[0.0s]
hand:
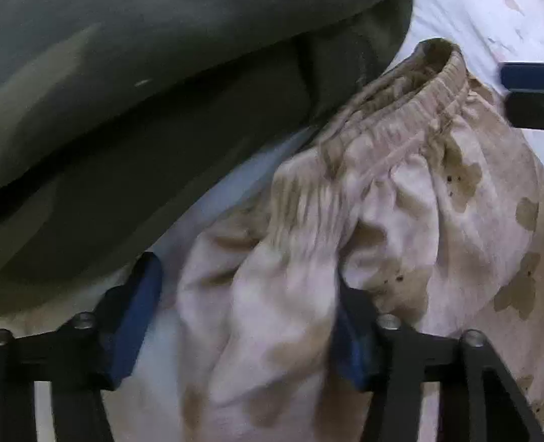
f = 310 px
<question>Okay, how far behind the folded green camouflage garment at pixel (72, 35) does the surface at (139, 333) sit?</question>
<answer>1.8 in.</answer>
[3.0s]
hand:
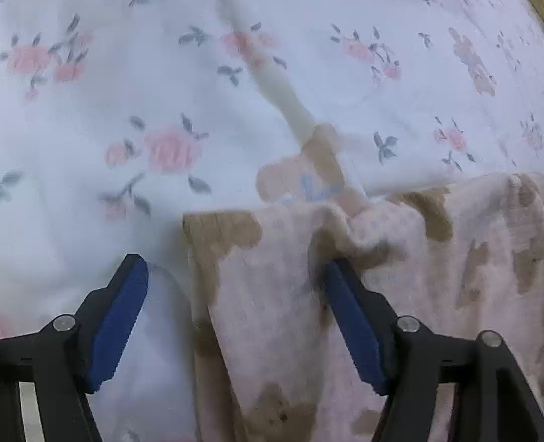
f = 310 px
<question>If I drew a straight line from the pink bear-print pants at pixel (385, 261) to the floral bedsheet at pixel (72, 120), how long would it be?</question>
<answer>5.9 in.</answer>
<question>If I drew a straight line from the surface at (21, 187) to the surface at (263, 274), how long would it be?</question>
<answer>4.1 in.</answer>
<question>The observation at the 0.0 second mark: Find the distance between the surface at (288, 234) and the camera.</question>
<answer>3.6 in.</answer>
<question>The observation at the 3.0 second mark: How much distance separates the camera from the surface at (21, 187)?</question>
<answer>3.8 in.</answer>
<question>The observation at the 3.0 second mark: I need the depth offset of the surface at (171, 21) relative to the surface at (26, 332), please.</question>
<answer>1.8 in.</answer>
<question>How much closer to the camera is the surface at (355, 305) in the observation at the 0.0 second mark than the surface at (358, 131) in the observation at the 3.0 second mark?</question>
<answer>2.8 in.</answer>
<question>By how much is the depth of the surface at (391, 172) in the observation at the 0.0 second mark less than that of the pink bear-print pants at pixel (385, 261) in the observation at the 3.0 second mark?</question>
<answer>1.2 in.</answer>
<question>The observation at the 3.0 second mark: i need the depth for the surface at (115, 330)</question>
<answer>3.2 in.</answer>
